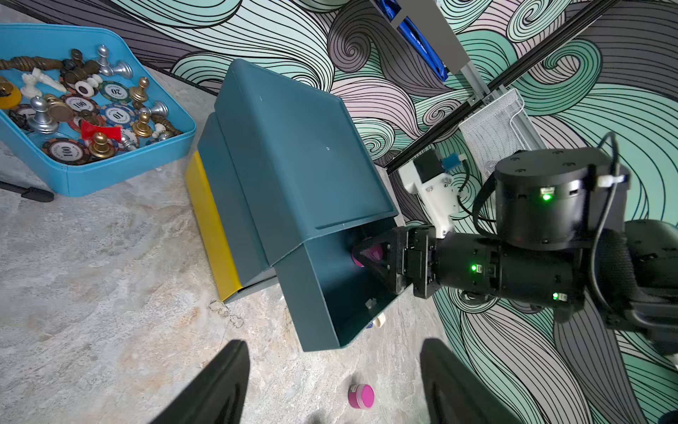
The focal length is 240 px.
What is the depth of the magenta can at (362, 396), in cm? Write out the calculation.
Actual span: about 4.7 cm
Edges: (347, 396), (374, 396)
Span in the image = 374 - 347 = 27 px
Distance = focal length * actual span / span in the image = 240 * 4.7 / 27 = 41.8 cm
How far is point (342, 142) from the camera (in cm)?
32.1
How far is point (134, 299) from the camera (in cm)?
28.9
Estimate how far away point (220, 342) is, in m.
0.328
